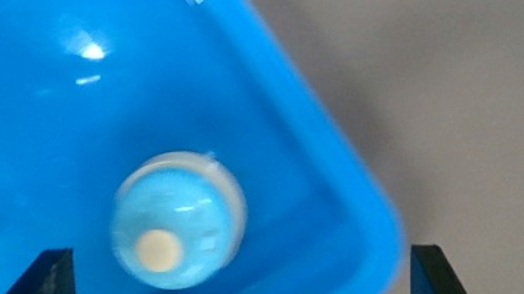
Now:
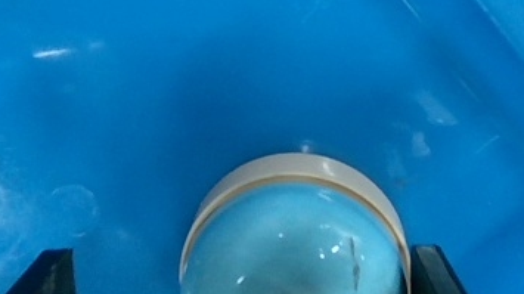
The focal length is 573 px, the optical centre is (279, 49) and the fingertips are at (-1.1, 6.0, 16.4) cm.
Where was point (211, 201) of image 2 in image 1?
[134, 174]
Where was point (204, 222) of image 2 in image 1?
[130, 185]
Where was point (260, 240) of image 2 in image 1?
[153, 195]
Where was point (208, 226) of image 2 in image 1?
[131, 187]
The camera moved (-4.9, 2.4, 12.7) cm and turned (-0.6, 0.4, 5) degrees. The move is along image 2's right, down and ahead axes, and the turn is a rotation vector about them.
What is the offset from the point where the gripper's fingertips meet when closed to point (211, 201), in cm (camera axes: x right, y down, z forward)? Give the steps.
In image 1: (134, 174)
Lens distortion: small
Corrected for the turn = (134, 174) rotated by (0.6, -0.4, -5) degrees = (141, 180)
Disparity in x = 141 - 211 = -70 px
Pixels from centre = 141 - 279 = -138 px
Depth = (focal length × move right - pixels from centre × move ahead) / disparity = (573 × (-4.9) - (-138) × 12.7) / (-70) = (-2807.7 - (-1752.6)) / (-70) = -1055.1 / (-70) = 15.1 cm
Right of the camera = (x - centre x) × depth / focal length = (211 - 279) × 15.1 / 573 = -1.8 cm
Down from the camera = (y - centre y) × depth / focal length = (201 - 49) × 15.1 / 573 = 4.0 cm
Offset = (right, down, depth) - fingertips = (-1.8, 4.0, 15.1) - (-1.1, 6.0, 16.4) = (-0.7, -2.0, -1.3) cm
Between the fingers? no
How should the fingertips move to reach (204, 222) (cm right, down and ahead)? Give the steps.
In image 1: (130, 185)
Lens distortion: small
Corrected for the turn = (130, 185) rotated by (0.6, -0.4, -5) degrees = (138, 192)
Disparity in x = 138 - 204 = -66 px
Pixels from centre = 138 - 279 = -141 px
Depth = (focal length × move right - pixels from centre × move ahead) / disparity = (573 × (-4.9) - (-141) × 12.7) / (-66) = (-2807.7 - (-1790.7)) / (-66) = -1017 / (-66) = 15.4 cm
Right of the camera = (x - centre x) × depth / focal length = (204 - 279) × 15.4 / 573 = -2.0 cm
Down from the camera = (y - centre y) × depth / focal length = (222 - 49) × 15.4 / 573 = 4.6 cm
Offset = (right, down, depth) - fingertips = (-2.0, 4.6, 15.4) - (-1.1, 6.0, 16.4) = (-0.9, -1.4, -1.0) cm
Between the fingers? maybe
